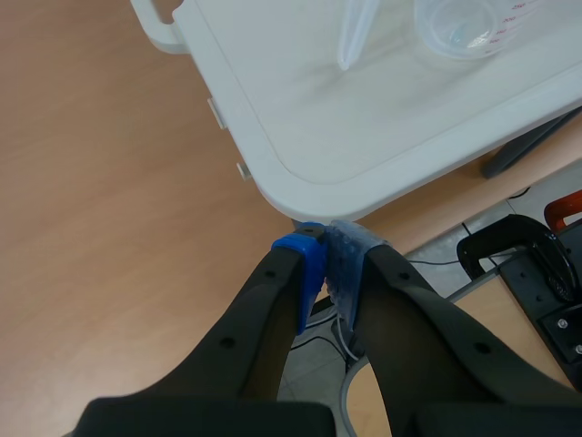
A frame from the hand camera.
Operator: depth check: the spot at pixel 446,373 beyond the spot at pixel 344,171? True or false?
Robot: False.
Operator: depth check: the spot at pixel 52,51 beyond the spot at pixel 305,211? True or false?
Robot: True.
Operator: depth check: the spot at pixel 445,150 beyond the spot at pixel 73,146? True or false?
Robot: False.
Operator: Give me the range from the camera to the spot at pixel 411,35. (Unit: metres) Tell me briefly.
Robot: Maybe 0.264 meters.
